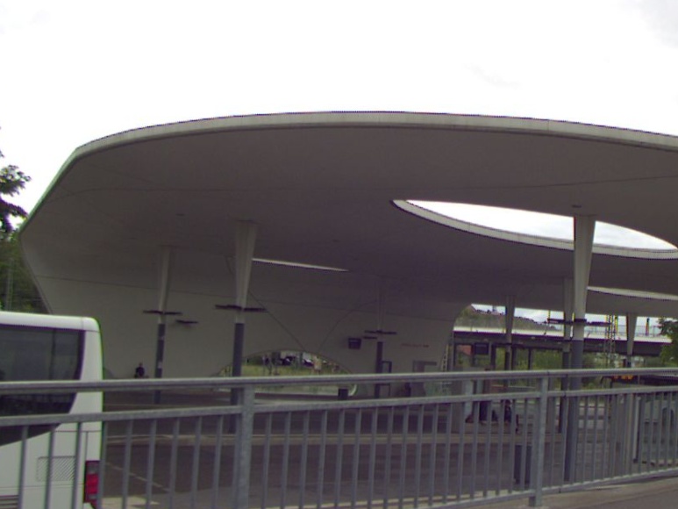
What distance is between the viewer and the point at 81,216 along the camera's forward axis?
109ft

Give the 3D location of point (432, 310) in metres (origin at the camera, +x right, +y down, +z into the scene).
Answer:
(6.60, 3.75, 60.03)

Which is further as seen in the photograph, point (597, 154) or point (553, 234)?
point (553, 234)

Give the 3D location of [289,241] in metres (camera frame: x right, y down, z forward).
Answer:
(-1.83, -0.43, 33.78)

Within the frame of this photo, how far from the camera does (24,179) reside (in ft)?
76.9

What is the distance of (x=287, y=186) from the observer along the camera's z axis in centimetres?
2241

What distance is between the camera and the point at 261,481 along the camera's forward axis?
19432 millimetres

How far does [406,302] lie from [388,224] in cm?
2921

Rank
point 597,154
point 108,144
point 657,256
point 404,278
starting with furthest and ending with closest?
point 404,278, point 657,256, point 108,144, point 597,154

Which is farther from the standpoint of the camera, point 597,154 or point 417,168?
point 417,168

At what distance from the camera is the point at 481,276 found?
41.9 m

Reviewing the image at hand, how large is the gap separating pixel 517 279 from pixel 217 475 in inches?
996

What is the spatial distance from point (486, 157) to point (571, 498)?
7.49 metres

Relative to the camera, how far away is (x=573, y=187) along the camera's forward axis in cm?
2019

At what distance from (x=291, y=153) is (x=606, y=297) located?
121ft

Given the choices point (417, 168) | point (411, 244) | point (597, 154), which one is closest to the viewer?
point (597, 154)

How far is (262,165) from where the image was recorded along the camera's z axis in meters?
21.3

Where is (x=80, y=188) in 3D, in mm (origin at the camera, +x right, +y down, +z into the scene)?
(-8022, -1943, 28222)

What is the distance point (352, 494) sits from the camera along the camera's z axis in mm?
17213

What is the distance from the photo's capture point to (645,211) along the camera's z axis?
21917mm

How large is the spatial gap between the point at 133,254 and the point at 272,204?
66.2 feet

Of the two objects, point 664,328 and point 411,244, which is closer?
point 411,244

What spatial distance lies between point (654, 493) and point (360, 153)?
10.8 meters
